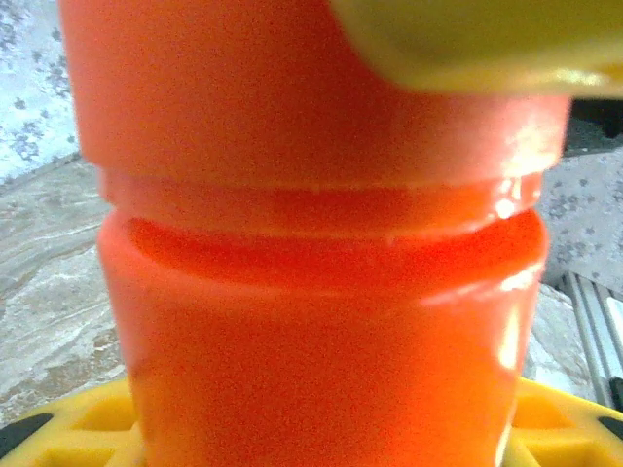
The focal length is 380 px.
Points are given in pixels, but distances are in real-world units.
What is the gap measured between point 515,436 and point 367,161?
0.163ft

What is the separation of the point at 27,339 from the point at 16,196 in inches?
7.63

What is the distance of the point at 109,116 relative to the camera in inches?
1.82

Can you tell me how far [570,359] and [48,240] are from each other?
0.630 metres

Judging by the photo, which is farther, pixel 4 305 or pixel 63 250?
pixel 63 250

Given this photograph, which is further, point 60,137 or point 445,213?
point 60,137

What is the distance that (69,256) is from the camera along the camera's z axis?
1.257 feet

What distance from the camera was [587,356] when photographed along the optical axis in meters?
0.501

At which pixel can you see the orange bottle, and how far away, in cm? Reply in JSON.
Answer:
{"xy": [321, 331], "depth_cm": 4.5}

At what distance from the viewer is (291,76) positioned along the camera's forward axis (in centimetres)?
3.9

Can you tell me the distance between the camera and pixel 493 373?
5.2 cm

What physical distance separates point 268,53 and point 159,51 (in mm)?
12

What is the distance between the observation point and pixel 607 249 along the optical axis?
0.611 meters

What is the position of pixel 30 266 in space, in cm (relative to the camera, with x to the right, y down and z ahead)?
(-27.4, 3.1, 36.2)

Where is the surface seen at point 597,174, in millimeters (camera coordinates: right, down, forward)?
(417, -88, 561)

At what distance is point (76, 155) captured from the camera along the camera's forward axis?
50.7 cm

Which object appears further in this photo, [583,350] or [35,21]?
[583,350]

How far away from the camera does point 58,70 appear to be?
0.440 m
